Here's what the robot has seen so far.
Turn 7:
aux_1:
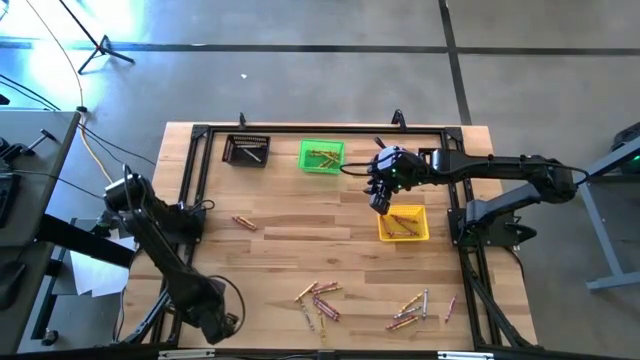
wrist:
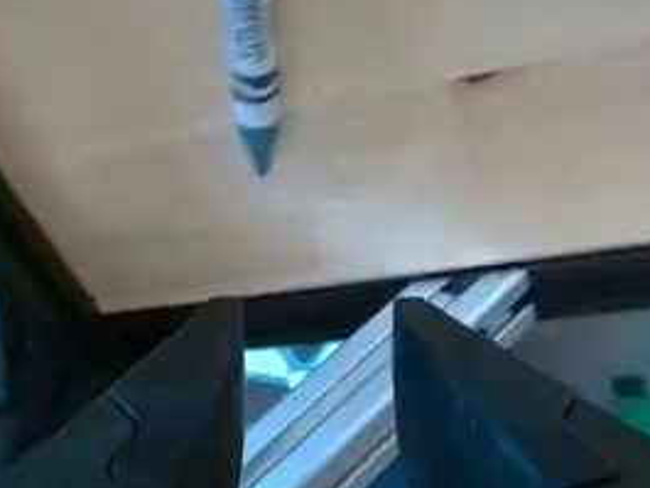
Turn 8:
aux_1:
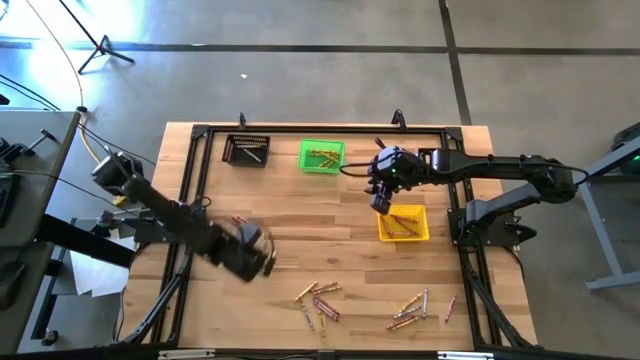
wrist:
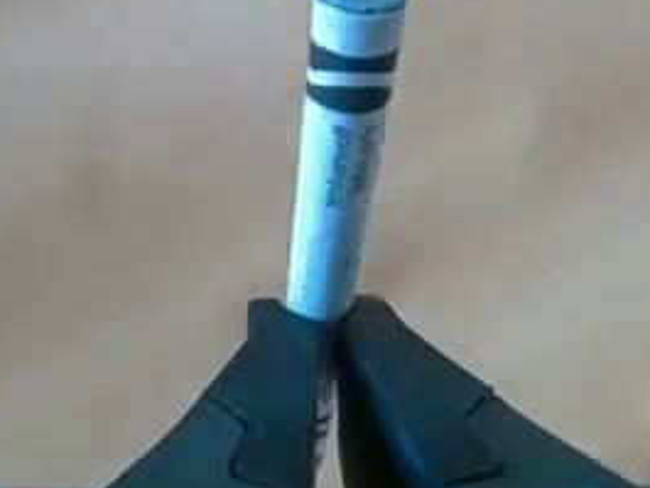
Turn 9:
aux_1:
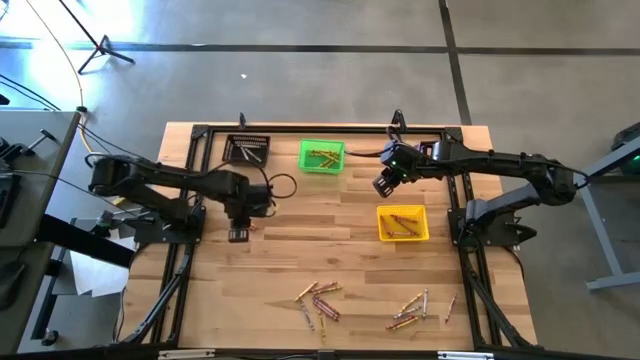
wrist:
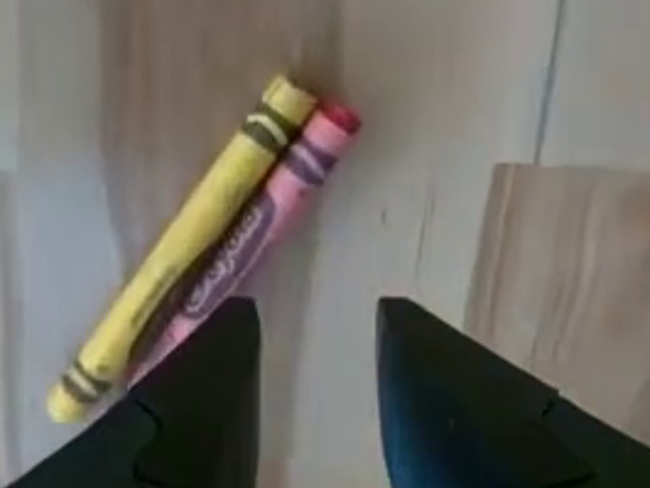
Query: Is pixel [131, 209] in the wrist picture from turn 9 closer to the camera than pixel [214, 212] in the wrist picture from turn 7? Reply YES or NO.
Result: YES
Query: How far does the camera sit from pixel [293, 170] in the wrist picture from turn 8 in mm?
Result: 182mm
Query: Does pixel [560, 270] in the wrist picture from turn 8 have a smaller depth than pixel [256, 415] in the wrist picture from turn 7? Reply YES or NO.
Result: NO
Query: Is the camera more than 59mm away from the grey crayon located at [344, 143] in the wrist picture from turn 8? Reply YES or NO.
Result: YES
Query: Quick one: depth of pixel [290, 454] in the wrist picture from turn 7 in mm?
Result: 174mm
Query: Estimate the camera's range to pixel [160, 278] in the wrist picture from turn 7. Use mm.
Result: 201mm
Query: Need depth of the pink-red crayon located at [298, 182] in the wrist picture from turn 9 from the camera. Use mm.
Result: 142mm
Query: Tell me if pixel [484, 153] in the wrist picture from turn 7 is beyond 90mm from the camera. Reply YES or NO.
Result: YES
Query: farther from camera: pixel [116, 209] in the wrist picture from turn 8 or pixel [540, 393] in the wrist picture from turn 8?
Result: Pixel [540, 393] in the wrist picture from turn 8
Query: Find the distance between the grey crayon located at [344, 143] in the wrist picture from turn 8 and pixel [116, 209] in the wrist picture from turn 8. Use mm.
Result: 96mm
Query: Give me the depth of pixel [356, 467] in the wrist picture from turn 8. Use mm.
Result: 85mm
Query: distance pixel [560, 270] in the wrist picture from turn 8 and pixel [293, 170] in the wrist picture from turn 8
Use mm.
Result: 82mm
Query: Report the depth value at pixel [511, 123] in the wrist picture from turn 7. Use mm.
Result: 157mm
